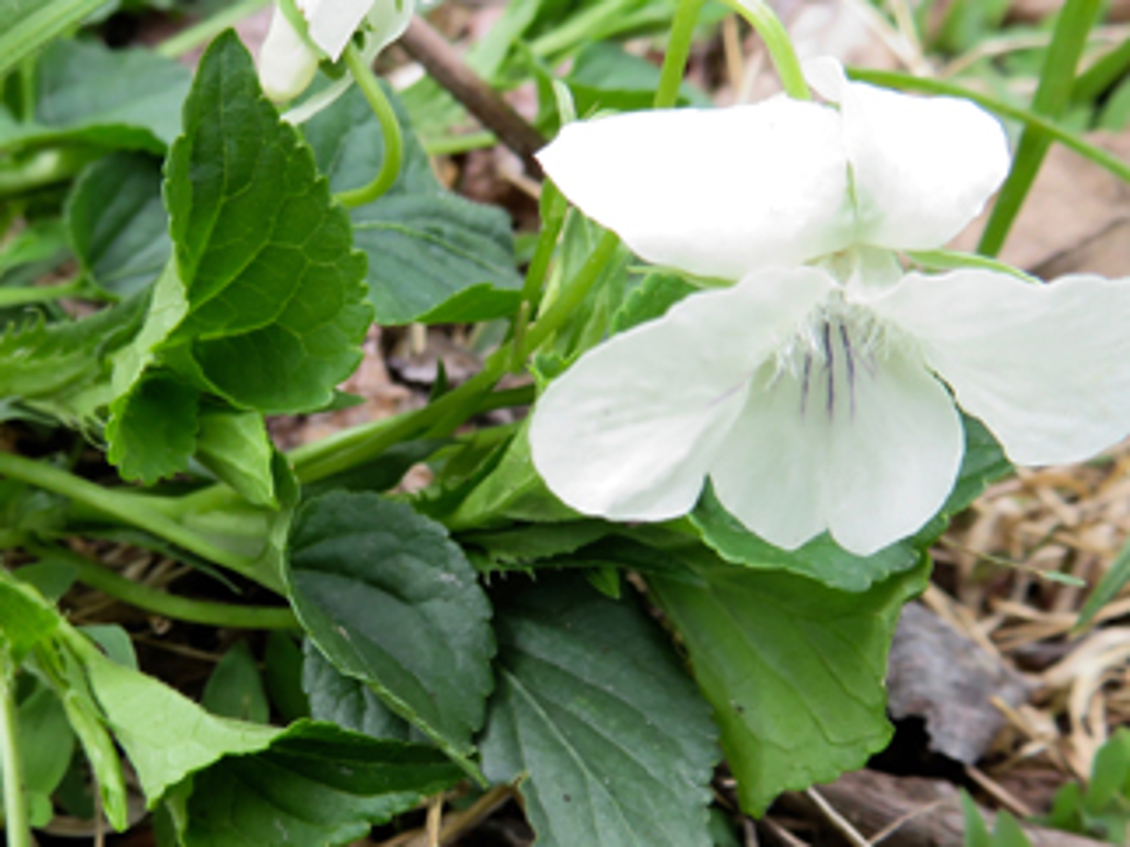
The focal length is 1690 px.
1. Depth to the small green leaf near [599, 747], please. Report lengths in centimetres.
about 6.4 centimeters
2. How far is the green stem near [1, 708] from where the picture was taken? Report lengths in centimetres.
about 6.4 centimeters
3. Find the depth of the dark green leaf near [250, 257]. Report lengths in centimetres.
about 5.7 centimeters
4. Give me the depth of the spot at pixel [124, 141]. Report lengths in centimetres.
about 7.8 centimeters
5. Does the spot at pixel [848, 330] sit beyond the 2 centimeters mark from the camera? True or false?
true
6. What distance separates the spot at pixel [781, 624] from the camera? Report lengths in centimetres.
about 6.5 centimeters
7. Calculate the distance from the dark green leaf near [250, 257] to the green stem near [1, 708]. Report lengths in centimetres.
about 2.0 centimeters
